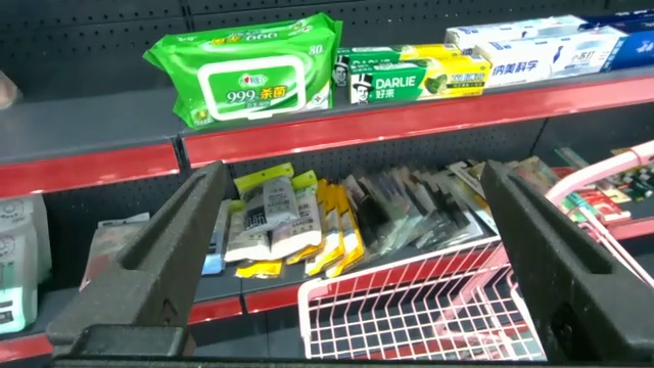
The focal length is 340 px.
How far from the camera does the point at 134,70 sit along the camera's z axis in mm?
573

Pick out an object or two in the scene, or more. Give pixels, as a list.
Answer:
- pink wire cart (429,306)

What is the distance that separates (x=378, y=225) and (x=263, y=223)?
262 millimetres

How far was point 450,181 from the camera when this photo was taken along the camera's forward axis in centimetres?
91.7

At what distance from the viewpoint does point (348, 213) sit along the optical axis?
81.1cm

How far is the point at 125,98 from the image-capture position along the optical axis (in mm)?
506

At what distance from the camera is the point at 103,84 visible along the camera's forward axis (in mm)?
542

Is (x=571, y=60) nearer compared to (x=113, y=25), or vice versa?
(x=571, y=60)

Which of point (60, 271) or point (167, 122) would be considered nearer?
point (167, 122)

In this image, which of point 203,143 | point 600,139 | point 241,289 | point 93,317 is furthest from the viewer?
point 600,139

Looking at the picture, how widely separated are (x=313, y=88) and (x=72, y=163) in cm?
30.4

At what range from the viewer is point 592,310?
7.5cm

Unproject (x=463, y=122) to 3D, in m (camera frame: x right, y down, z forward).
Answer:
(0.192, -0.089, 0.482)

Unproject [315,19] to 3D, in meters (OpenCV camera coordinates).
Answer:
(-0.013, -0.192, 0.398)

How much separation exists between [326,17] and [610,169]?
452 millimetres

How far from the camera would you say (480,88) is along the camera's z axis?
469 millimetres

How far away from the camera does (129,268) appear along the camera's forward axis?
84 millimetres

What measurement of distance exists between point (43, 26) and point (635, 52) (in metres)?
0.942
